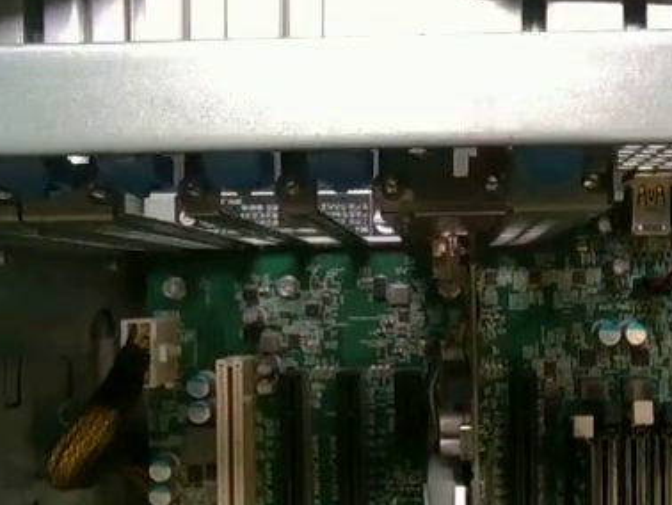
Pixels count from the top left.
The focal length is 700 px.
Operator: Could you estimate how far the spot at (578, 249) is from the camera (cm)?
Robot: 24.5
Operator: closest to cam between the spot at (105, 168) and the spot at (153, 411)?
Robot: spot at (105, 168)
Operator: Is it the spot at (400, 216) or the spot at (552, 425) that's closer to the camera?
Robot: spot at (400, 216)
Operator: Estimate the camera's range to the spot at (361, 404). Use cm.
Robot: 25.2
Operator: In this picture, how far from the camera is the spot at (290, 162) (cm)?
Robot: 14.7
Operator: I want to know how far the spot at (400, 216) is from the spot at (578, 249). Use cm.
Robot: 11.9
